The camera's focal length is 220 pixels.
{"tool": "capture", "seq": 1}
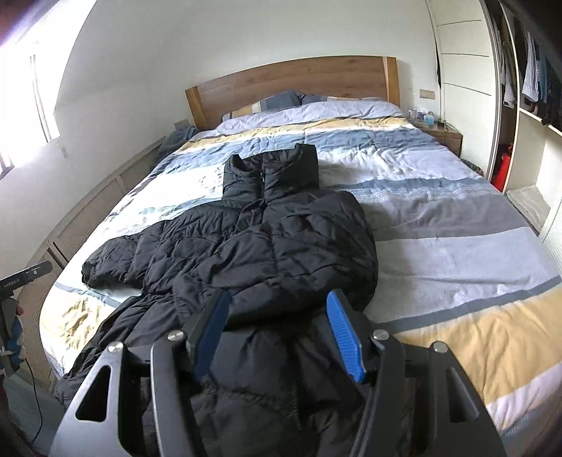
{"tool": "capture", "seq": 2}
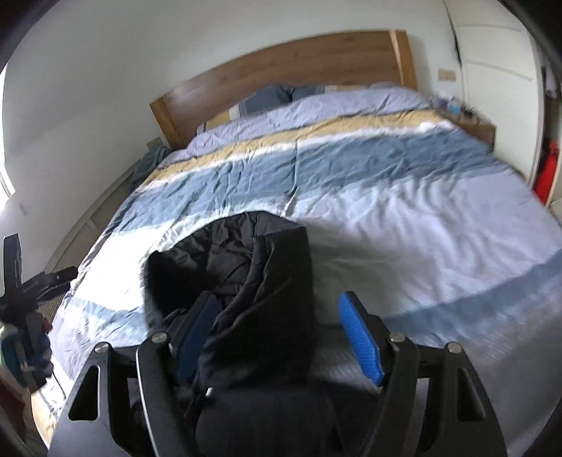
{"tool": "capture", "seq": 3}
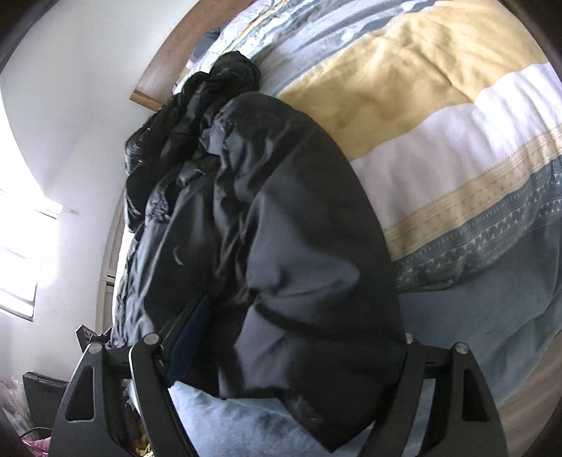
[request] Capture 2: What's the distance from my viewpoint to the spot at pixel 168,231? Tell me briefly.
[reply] 59.2 centimetres.
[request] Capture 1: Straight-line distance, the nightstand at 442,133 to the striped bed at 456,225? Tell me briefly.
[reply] Just about 145.2 centimetres.
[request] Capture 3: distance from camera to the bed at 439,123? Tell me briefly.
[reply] Its depth is about 10.1 centimetres.
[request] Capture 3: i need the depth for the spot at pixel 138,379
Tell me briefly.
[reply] Roughly 4.7 centimetres from the viewpoint.
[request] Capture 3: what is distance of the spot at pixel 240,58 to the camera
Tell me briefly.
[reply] It's roughly 31.3 centimetres from the lens.
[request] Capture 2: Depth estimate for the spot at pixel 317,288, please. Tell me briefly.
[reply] I'd say 31.4 centimetres.
